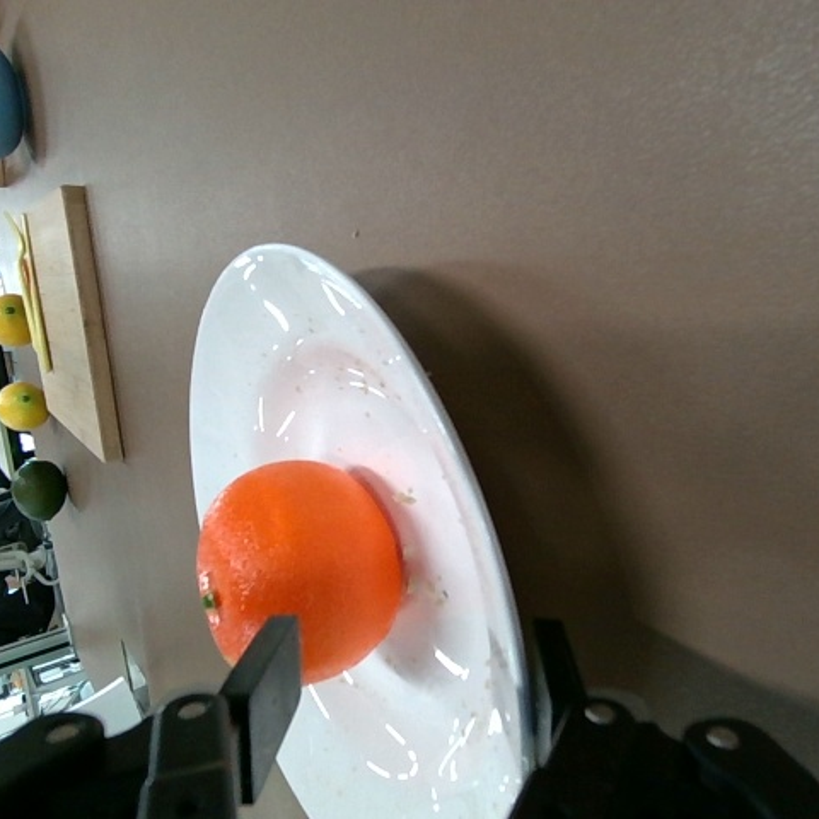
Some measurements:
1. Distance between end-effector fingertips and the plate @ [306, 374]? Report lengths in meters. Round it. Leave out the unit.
0.11
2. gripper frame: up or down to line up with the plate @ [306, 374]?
up
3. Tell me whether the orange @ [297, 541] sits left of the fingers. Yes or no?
yes
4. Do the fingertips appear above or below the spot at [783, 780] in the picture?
above
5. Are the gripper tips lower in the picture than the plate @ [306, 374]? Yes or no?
yes
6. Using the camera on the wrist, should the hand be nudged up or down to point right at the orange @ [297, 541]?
up
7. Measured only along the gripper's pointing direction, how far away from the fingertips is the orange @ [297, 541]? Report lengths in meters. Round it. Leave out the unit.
0.04
